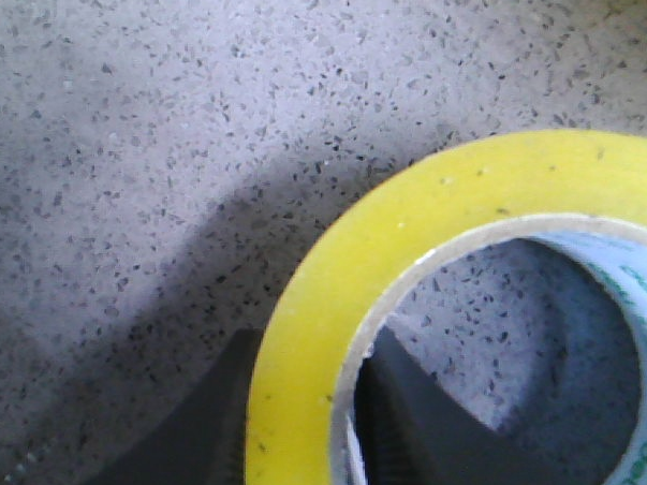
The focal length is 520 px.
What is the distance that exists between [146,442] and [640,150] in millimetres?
87

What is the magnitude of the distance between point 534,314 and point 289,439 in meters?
0.086

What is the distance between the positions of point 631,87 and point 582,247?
2.47 inches

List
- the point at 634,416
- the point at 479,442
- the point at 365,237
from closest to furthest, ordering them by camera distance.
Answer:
the point at 479,442 < the point at 365,237 < the point at 634,416

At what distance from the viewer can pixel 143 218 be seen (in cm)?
15.4

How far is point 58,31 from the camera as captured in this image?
0.158 metres

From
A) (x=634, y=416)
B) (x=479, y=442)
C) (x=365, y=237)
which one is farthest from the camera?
(x=634, y=416)

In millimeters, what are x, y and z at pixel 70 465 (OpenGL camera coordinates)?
(-72, -63, -154)

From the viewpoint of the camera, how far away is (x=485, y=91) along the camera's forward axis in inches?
5.84

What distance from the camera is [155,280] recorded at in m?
0.154

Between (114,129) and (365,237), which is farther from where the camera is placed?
(114,129)

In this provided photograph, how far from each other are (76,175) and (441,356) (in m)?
0.118

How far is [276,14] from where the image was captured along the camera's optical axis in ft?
0.502

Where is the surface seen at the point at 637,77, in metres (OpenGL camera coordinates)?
(0.087, 0.045, -0.145)

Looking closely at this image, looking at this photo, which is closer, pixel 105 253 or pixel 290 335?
pixel 290 335

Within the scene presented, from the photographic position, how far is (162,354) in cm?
15.3

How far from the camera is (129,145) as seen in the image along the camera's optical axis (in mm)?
155

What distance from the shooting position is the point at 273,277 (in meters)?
0.151

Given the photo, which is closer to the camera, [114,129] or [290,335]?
[290,335]

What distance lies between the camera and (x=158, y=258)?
15.4 centimetres

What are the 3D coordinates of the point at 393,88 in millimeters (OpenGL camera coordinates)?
(20, 44, -150)

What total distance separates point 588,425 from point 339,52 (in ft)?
0.400

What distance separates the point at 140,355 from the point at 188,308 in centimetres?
2.0
